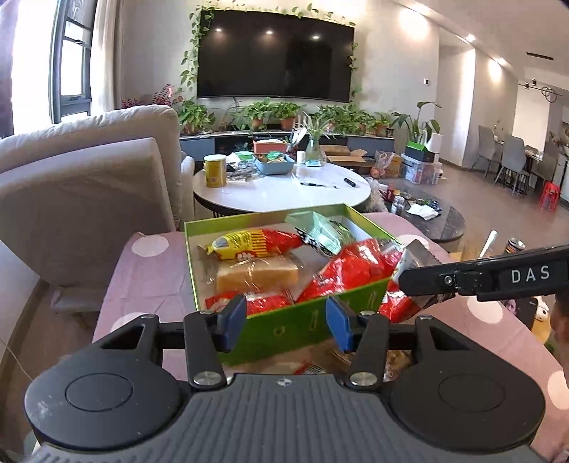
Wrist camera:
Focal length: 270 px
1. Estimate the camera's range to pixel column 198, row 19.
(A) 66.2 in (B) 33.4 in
(A) 66.2 in
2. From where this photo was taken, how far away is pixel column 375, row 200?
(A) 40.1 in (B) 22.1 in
(A) 40.1 in
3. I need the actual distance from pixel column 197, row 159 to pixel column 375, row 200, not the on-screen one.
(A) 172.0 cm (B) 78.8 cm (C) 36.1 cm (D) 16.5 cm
(A) 172.0 cm
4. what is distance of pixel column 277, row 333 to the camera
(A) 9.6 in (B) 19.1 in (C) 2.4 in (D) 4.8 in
(A) 9.6 in
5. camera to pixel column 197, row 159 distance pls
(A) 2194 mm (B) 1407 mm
(A) 2194 mm
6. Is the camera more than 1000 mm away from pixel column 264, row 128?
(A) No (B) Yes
(B) Yes
